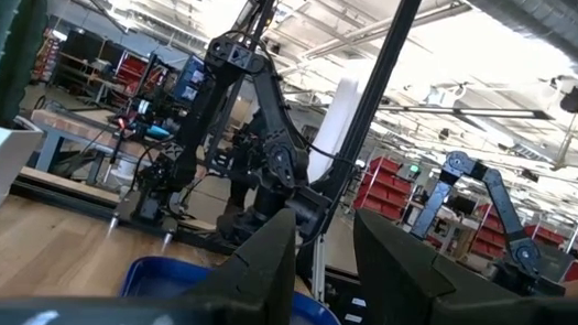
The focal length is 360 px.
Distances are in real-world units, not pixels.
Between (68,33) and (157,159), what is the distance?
4.91 meters

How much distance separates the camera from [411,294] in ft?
0.22

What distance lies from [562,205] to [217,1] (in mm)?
5304

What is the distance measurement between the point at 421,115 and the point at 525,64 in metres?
1.79

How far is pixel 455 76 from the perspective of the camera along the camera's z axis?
14.175 feet

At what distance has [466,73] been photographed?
410.8 centimetres

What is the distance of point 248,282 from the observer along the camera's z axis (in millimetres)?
63

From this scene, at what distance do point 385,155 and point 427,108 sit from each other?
86.2 centimetres

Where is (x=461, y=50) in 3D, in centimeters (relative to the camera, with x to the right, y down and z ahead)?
(180.4, -117.1, 366.0)

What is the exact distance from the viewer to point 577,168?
4.29 meters

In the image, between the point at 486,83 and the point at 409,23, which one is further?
the point at 486,83

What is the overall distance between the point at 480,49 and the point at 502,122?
59.21 inches

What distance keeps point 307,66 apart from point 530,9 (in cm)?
327.7

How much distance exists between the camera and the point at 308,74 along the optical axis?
17.353 feet

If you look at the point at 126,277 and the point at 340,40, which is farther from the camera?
the point at 340,40

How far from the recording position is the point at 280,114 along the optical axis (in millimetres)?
643

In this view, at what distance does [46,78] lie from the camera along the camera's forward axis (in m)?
4.53

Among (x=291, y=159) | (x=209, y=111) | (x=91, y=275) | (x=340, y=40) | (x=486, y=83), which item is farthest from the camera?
(x=340, y=40)

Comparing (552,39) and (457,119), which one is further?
(457,119)

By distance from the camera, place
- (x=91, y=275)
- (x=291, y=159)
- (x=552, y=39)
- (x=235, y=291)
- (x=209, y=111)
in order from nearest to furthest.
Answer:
(x=235, y=291)
(x=91, y=275)
(x=291, y=159)
(x=209, y=111)
(x=552, y=39)

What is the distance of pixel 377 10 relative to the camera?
3.94m

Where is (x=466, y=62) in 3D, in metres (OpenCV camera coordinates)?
(1.974, -1.115, 3.905)

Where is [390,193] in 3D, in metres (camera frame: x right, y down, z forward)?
(1.369, 0.415, 4.779)
